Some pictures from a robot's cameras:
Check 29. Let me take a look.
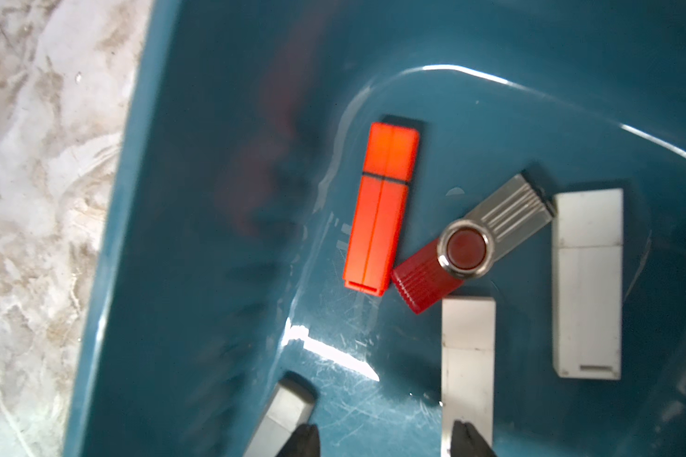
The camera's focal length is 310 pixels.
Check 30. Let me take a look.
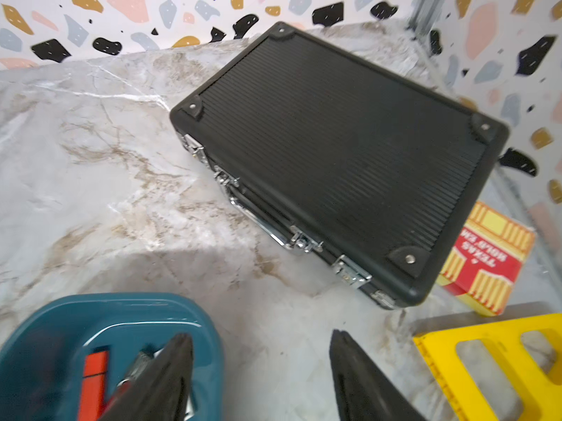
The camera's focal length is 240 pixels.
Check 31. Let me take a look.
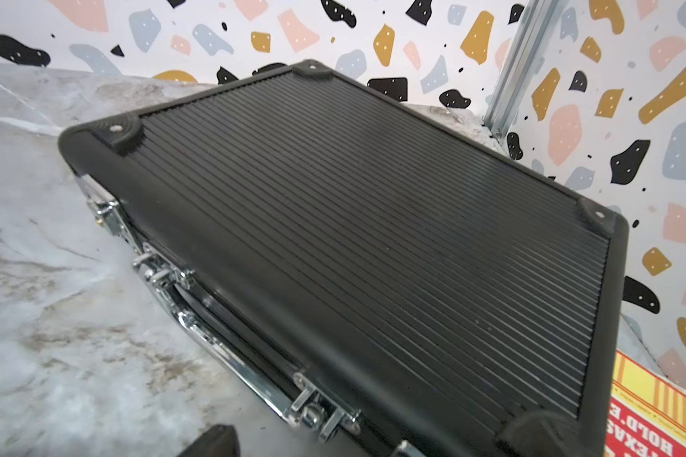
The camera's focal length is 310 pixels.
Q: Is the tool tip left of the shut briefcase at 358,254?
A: Nope.
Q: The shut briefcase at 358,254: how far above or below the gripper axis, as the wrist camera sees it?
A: 2.5 cm up.
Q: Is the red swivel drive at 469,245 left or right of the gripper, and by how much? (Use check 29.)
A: 2.6 cm to the right.
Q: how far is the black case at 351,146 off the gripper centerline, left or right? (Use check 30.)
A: 8.3 cm to the right.
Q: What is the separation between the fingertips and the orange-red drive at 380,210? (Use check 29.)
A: 6.8 cm.
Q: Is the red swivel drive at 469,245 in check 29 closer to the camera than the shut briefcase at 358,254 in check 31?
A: Yep.
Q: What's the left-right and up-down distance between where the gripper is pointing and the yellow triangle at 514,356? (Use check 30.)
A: 20.3 cm to the right and 9.7 cm down.
